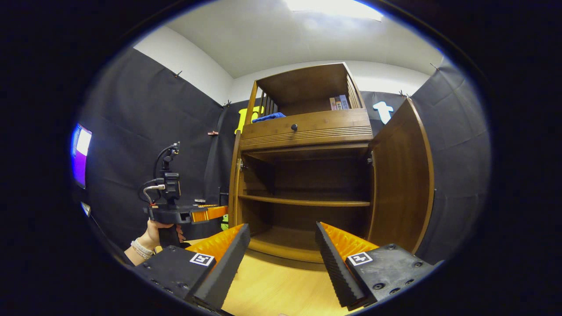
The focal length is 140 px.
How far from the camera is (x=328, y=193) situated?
0.766m

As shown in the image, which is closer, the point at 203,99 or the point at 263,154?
the point at 263,154

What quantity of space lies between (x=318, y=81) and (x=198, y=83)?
169.3 cm

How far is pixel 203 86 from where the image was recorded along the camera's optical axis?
152.2 centimetres

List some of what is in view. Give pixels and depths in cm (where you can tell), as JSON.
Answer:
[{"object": "brown wooden shoe cabinet", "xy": [307, 131], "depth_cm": 52.2}, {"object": "blue cloth", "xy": [268, 116], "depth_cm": 67.8}, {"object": "shelf", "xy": [307, 202], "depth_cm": 50.3}, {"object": "wooden floor", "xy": [272, 285]}]

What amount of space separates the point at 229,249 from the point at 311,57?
273.0 centimetres

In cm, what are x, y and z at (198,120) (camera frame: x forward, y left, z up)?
(111.4, 79.6, 43.9)

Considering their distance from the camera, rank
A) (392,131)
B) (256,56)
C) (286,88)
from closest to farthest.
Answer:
(392,131) → (286,88) → (256,56)

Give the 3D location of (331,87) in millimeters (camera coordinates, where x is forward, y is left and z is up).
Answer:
(813, -346, 586)

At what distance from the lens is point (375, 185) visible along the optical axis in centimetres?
35.4

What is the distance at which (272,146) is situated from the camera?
0.570 m

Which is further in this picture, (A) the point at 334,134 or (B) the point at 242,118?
(B) the point at 242,118

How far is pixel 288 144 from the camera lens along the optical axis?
1.776ft

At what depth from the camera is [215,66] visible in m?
1.685

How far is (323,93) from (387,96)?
685mm

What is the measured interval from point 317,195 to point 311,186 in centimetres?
7.5

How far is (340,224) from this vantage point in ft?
2.363

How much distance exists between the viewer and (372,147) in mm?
376
